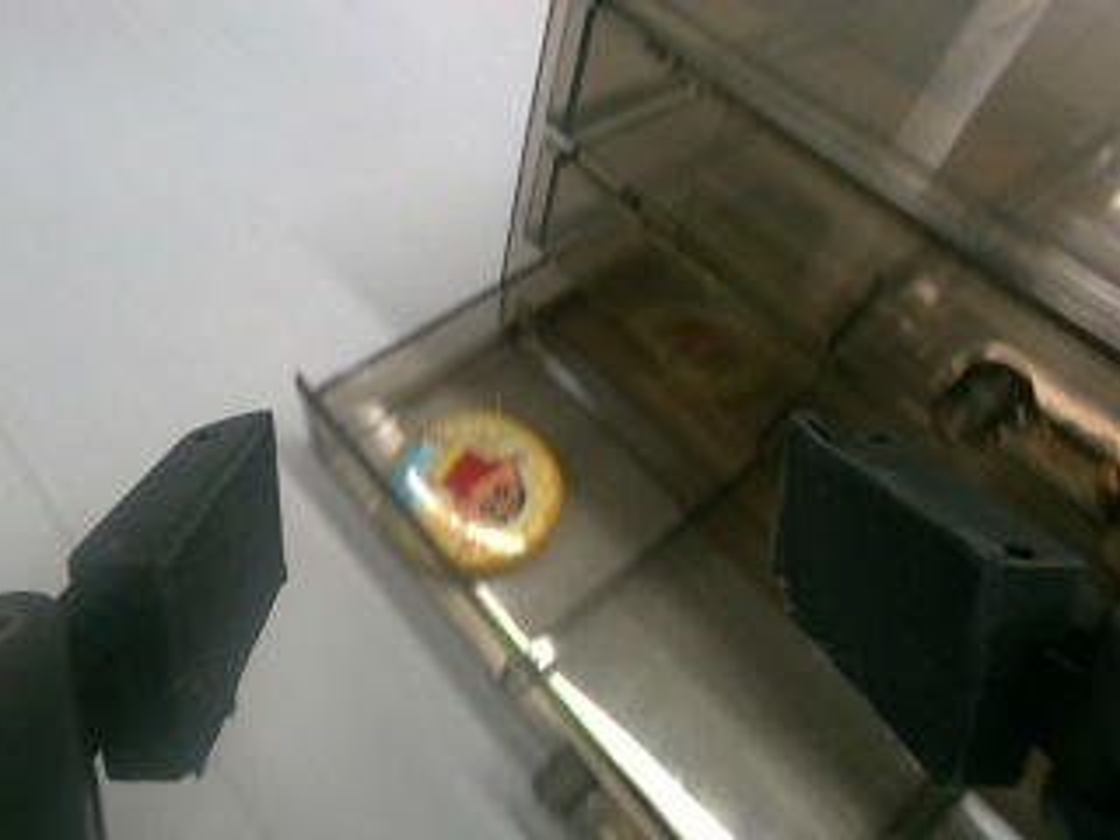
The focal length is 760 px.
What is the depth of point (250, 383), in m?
0.208
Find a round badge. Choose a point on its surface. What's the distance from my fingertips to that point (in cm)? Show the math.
Where the fingertips would meet: at (521, 463), depth ≈ 11.2 cm
Round badge: at (481, 488), depth ≈ 18.5 cm
Forward = object depth − fingertip depth = 18.5 − 11.2 = 7.3 cm
Right of the fingertips ≈ -0.4 cm
Down from the fingertips ≈ 1.0 cm
Straight-line distance = √(forward² + right² + down²) = √(7.3² + (-0.4)² + 1.0²) = 7.4 cm
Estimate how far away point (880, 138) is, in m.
0.119
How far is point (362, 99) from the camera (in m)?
0.285
